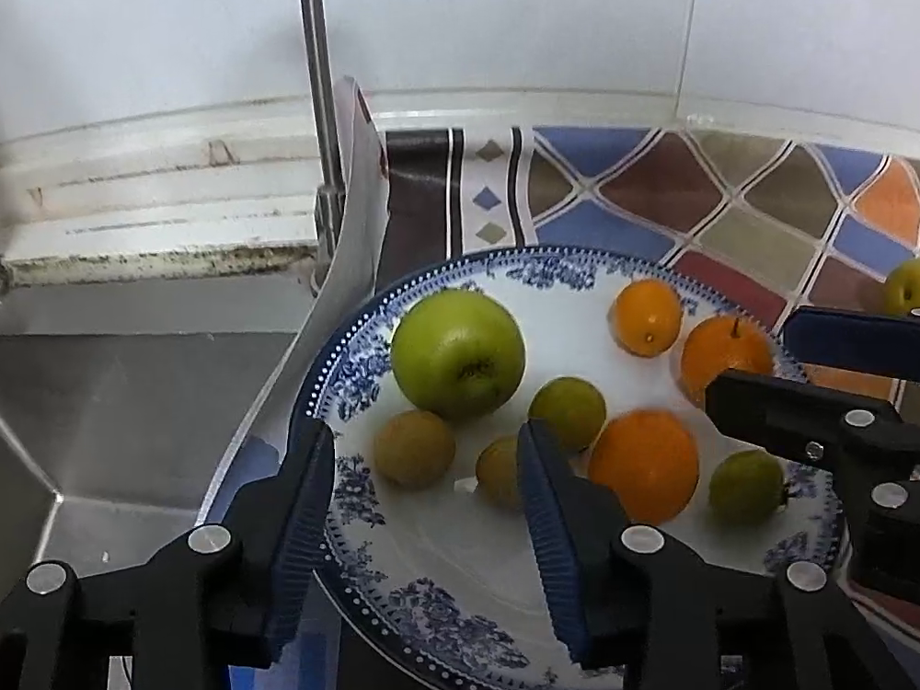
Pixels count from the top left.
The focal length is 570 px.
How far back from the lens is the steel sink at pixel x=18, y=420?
24.3 centimeters
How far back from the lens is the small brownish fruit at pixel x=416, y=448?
18.8 centimeters
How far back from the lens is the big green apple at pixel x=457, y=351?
19.5 centimeters
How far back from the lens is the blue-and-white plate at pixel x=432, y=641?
14.2 centimeters
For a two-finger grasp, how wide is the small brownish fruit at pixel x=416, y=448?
2.9 centimeters
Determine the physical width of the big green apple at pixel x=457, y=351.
4.9 centimeters
